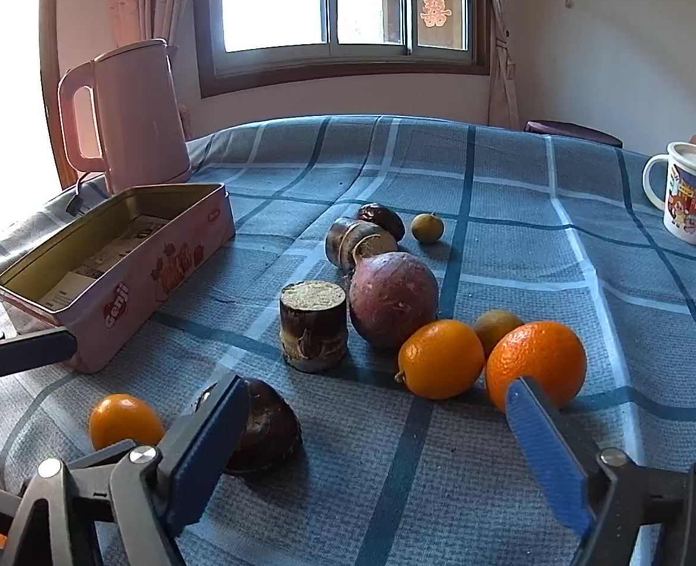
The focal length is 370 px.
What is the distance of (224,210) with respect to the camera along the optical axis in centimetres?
31.1

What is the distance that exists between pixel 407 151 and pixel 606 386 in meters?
0.377

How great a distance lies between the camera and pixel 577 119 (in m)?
1.939

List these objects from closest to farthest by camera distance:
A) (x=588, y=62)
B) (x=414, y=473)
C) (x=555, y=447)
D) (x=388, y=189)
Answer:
(x=555, y=447), (x=414, y=473), (x=388, y=189), (x=588, y=62)

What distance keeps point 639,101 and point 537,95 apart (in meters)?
0.751

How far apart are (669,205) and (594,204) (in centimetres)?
9.8

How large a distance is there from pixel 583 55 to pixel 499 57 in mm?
590

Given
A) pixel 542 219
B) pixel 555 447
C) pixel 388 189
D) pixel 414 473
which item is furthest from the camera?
pixel 388 189

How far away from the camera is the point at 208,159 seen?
1.788 ft

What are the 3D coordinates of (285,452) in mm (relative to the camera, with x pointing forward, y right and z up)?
(135, -26, -68)

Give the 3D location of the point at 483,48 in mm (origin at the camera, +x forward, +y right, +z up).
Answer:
(1887, 840, 1515)

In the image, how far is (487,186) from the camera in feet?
1.284

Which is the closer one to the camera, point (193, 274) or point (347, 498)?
point (347, 498)

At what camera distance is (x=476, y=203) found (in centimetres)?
36.0

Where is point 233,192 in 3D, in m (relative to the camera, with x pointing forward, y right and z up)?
(0.426, -0.141, 0.110)

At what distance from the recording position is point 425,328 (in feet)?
0.540

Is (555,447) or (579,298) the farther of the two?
(579,298)

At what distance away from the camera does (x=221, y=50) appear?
1.072 metres

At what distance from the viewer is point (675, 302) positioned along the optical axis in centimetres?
19.9

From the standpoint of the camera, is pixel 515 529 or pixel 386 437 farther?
pixel 386 437

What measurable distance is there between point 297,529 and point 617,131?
2.636 m

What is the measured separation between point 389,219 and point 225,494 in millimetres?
213

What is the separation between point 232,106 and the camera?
3.830 feet
